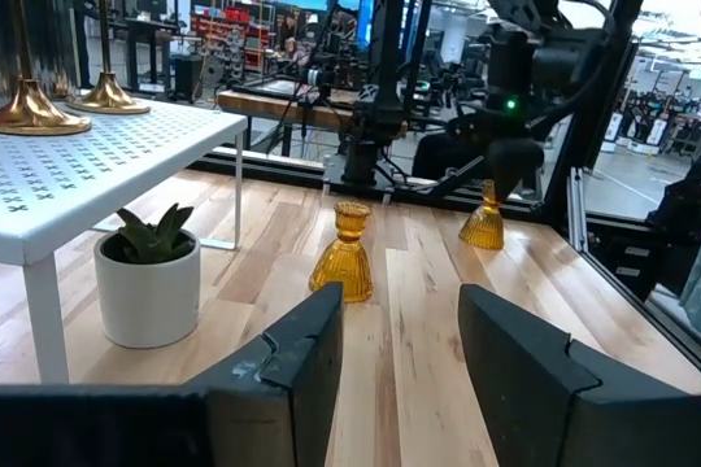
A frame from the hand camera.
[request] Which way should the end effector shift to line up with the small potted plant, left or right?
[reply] left
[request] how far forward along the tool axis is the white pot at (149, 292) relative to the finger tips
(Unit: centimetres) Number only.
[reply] 18.5
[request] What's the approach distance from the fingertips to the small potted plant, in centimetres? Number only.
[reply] 20.2
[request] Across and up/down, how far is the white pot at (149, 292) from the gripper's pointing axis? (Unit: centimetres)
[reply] 17.6 left / 9.1 down
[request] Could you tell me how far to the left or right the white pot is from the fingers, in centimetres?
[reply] 17.6 left
